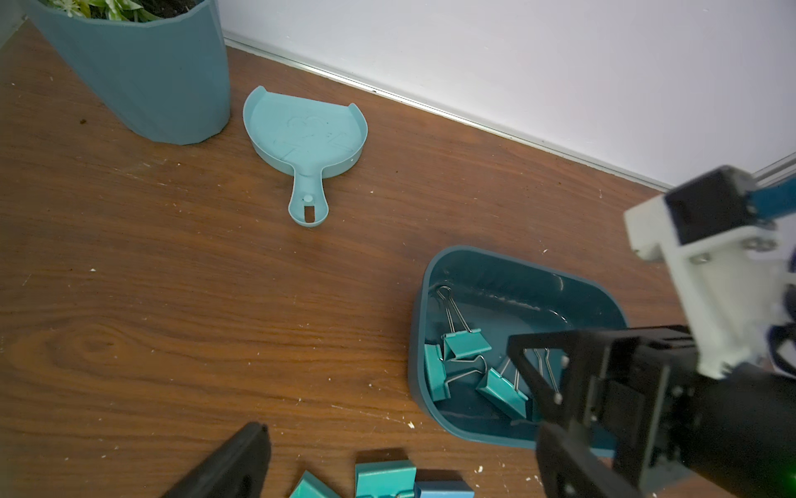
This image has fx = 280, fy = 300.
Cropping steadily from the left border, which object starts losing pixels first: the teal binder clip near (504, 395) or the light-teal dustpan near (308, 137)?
the light-teal dustpan
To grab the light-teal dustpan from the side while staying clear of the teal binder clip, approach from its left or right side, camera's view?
left
